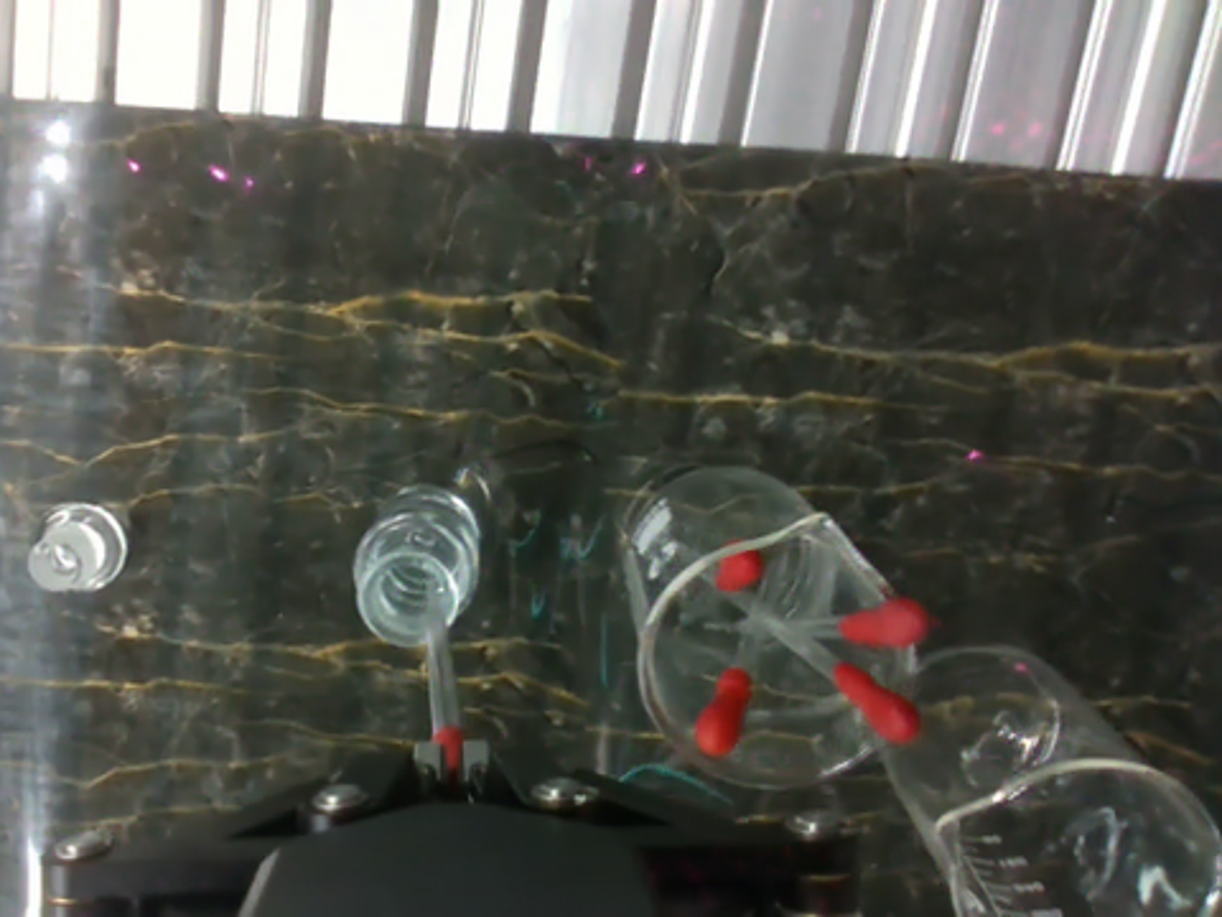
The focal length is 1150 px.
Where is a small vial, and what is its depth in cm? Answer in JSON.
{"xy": [75, 559], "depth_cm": 47.1}
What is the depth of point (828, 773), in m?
0.369
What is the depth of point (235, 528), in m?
0.477
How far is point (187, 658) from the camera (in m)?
0.492
